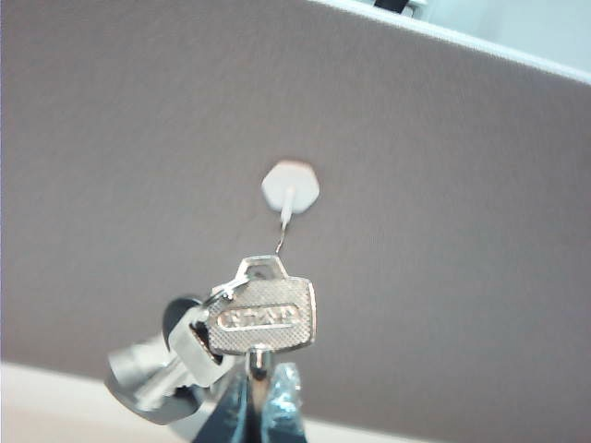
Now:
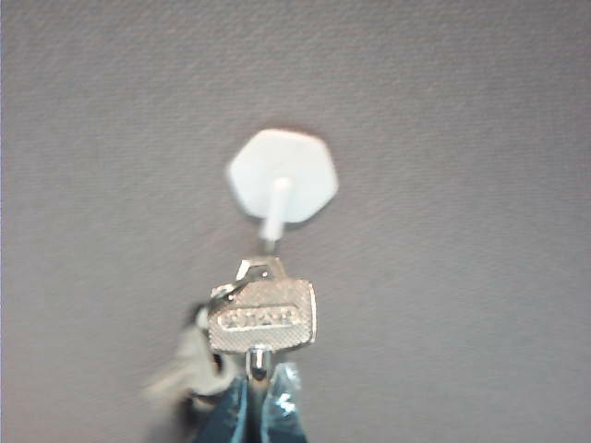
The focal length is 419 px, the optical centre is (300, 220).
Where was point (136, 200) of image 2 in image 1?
[211, 201]
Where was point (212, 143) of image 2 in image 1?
[254, 170]
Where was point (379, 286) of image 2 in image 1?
[347, 248]
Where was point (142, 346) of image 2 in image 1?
[207, 291]
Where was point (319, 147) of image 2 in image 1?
[308, 171]
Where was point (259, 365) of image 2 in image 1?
moved
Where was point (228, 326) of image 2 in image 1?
moved
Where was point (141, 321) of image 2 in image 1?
[208, 274]
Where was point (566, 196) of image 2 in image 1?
[442, 194]
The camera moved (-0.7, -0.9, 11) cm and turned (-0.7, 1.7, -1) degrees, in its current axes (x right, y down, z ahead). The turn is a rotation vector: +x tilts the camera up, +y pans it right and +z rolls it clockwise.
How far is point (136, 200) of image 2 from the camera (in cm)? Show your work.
Match in image 1: (211, 201)
Lens distortion: small
With the camera's turn undone = (211, 201) rotated by (0.7, -1.7, 1) degrees = (198, 194)
Disparity in x = 198 − 136 = 62 px
Pixels from centre = 198 − 300 = -102 px
Depth = (focal length × move right − pixels from centre × move ahead) ÷ disparity = (419 × (-0.7) − (-102) × 11) ÷ 62 = (-293.3 − (-1122)) ÷ 62 = 828.7 ÷ 62 = 13.4 cm
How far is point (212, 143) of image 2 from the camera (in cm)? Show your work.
Match in image 1: (254, 170)
Lens distortion: small
With the camera's turn undone = (254, 170) rotated by (0.7, -1.7, 1) degrees = (242, 164)
Disparity in x = 242 − 212 = 30 px
Pixels from centre = 242 − 300 = -58 px
Depth = (focal length × move right − pixels from centre × move ahead) ÷ disparity = (419 × (-0.7) − (-58) × 11) ÷ 30 = (-293.3 − (-638)) ÷ 30 = 344.7 ÷ 30 = 11.5 cm
